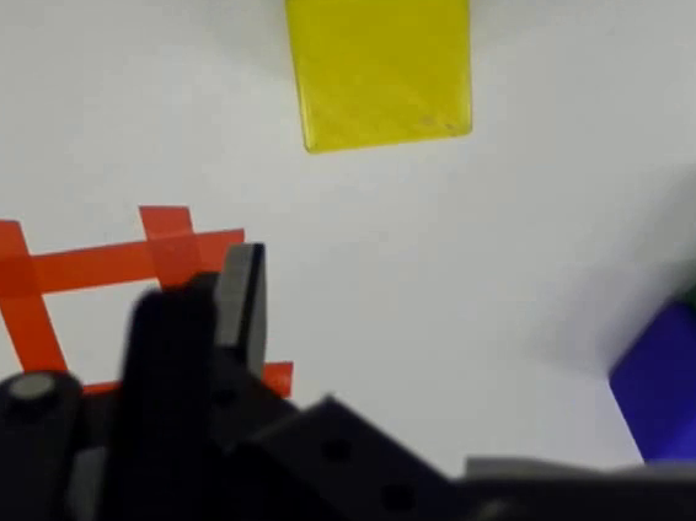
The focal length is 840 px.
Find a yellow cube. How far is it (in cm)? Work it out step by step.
Location: (383, 59)
Edges: (293, 51), (469, 30)
Size in the image = √((469 - 293)² + (51 - 30)²) = 177 px
True size ≈ 4.9 cm
Depth = focal length · true size / size in the image = 840 · 4.9 / 177 = 23.3 cm
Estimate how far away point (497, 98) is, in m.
0.30
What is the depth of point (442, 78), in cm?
23.9
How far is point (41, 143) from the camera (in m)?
0.30
